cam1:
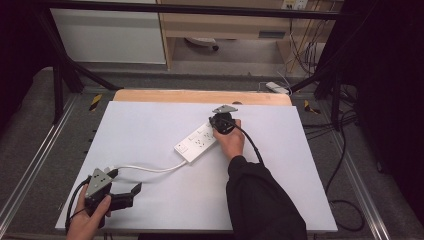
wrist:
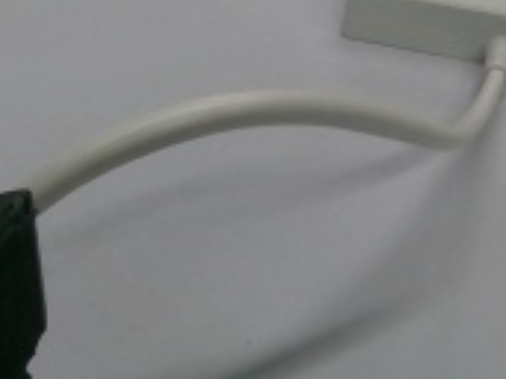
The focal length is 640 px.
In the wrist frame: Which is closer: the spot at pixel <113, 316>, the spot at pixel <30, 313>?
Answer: the spot at pixel <30, 313>
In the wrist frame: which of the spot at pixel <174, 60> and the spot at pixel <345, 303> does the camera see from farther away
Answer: the spot at pixel <174, 60>
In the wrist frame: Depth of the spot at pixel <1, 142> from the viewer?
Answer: 22.5 cm
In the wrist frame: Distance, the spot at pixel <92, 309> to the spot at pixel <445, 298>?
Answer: 10.1 cm
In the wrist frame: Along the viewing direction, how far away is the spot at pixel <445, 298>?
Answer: 18.4 cm
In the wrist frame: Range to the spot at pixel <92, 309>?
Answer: 18.0 cm
